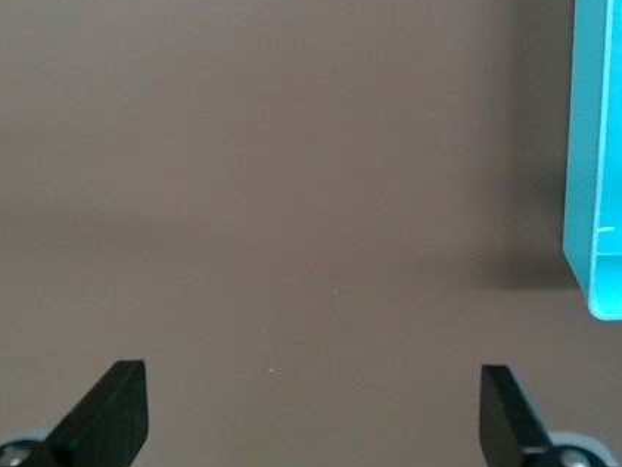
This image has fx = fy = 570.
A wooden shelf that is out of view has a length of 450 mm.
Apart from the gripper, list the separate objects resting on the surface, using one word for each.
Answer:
Container
fingertips to the bin at <584, 168>, forward component along the approach axis only? (in cm)
Answer:
28.3 cm
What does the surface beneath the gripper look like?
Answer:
It is a plain, smooth, brownish-grey surface.
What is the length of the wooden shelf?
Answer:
The wooden shelf is 450 mm long.
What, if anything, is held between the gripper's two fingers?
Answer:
Nothing, it's empty
